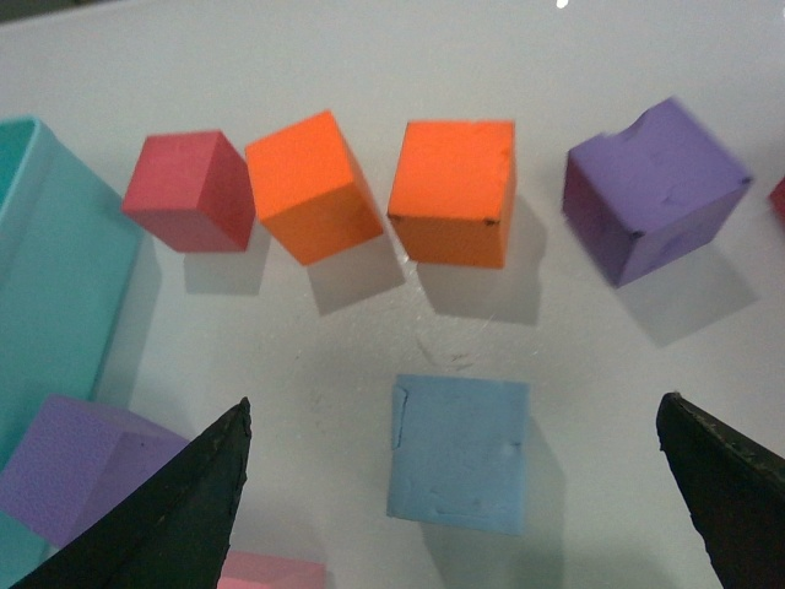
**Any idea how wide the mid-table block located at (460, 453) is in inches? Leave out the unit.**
2.2

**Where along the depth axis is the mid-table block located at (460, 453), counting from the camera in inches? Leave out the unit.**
8.0

